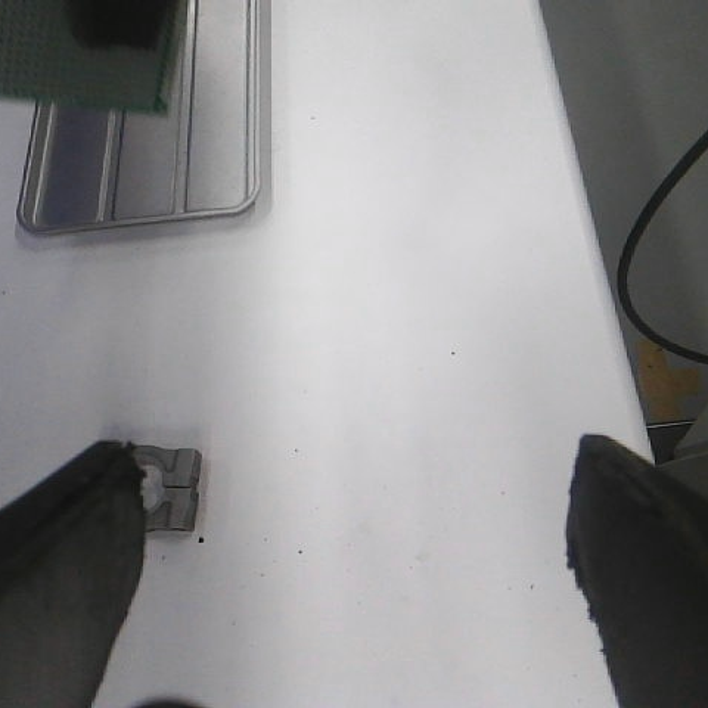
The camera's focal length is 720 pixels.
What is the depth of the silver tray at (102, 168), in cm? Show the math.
Actual size: about 14.2 cm
Edge pixels: (36, 117), (258, 117)
Size in pixels = 258 - 36 = 222 px
Depth = focal length * actual size / size in pixels = 720 * 14.2 / 222 = 46.1 cm
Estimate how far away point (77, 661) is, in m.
0.09
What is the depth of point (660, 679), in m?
0.09
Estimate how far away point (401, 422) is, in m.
0.35
